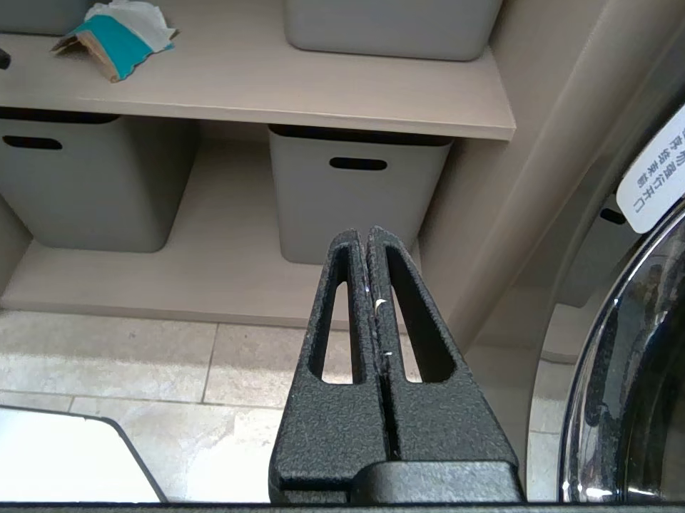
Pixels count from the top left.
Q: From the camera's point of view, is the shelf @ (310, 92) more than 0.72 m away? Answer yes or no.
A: No.
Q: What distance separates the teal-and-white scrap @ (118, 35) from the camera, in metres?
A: 0.508 m.
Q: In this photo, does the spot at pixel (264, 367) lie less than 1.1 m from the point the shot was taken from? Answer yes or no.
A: Yes.
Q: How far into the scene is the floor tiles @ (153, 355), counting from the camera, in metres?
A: 0.790 m.
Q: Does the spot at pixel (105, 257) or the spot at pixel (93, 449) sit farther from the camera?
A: The spot at pixel (105, 257).
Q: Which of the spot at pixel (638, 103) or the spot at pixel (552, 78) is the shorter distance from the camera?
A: The spot at pixel (638, 103).
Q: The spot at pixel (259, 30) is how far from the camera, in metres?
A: 0.586 m.
